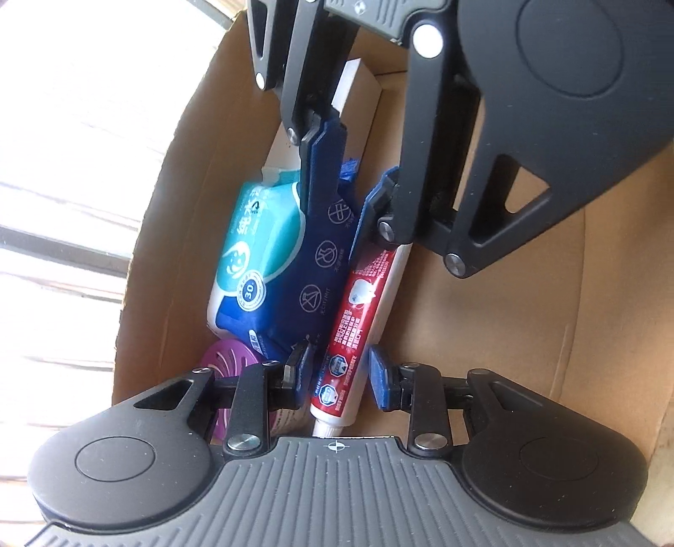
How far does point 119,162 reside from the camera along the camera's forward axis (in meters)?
0.514

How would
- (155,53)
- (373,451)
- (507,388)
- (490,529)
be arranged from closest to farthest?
1. (490,529)
2. (373,451)
3. (507,388)
4. (155,53)

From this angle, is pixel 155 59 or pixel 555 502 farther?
pixel 155 59

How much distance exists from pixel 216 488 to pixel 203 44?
0.882 m

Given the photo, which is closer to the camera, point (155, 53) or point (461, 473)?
point (461, 473)

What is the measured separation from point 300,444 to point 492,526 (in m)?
0.042

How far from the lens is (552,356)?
11.8 centimetres

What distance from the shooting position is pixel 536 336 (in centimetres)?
12.3

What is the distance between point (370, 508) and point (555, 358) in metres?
0.118

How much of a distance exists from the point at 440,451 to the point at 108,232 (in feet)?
2.306

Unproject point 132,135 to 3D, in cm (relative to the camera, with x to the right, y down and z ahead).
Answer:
(-43.8, -30.1, 51.6)

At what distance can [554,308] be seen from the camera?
0.120m

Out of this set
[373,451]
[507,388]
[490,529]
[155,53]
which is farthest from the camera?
[155,53]

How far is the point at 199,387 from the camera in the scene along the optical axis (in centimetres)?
8.3

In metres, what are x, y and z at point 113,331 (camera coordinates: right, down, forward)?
(-0.478, 0.113, 0.540)

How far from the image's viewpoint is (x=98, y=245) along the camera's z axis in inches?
20.57

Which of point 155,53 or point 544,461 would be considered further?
point 155,53

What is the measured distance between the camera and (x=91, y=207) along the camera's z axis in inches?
18.95

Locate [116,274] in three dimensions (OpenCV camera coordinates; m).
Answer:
(-0.473, -0.009, 0.553)

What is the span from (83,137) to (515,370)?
0.725 metres

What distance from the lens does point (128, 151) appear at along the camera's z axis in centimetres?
52.2

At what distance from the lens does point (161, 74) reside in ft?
1.682
